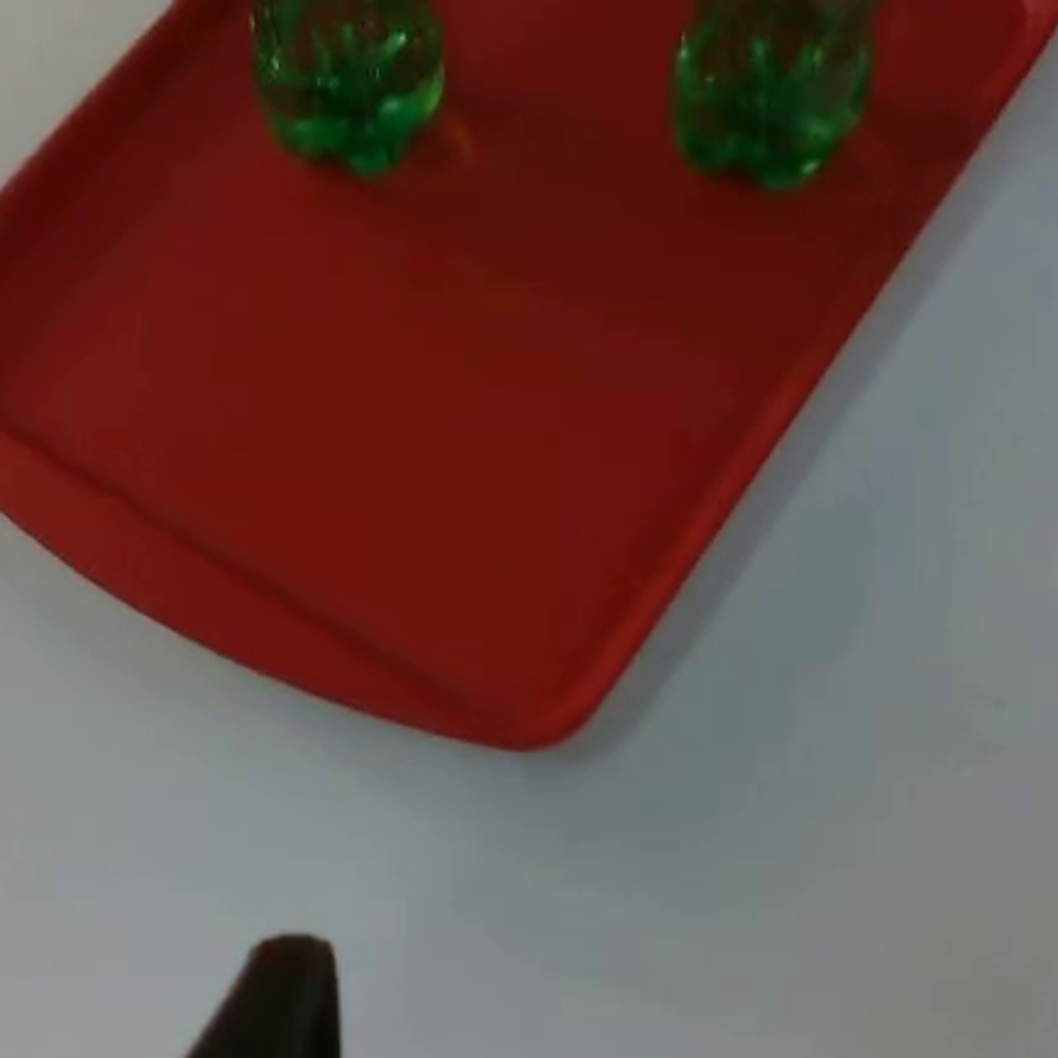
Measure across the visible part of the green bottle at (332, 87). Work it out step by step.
True size ~ 5.9 cm
Edges: (260, 87), (443, 87)
Apparent size = 443 - 260 = 183 px
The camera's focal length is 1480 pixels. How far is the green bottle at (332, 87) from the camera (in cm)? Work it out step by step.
Distance from the camera = focal length * true size / apparent size = 1480 * 5.9 / 183 = 47.7 cm
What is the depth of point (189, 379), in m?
0.469
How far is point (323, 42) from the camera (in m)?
0.459
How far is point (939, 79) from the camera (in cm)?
49.2
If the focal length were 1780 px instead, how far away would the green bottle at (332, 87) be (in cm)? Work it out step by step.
Distance from the camera = focal length * true size / apparent size = 1780 * 5.9 / 183 = 57.4 cm
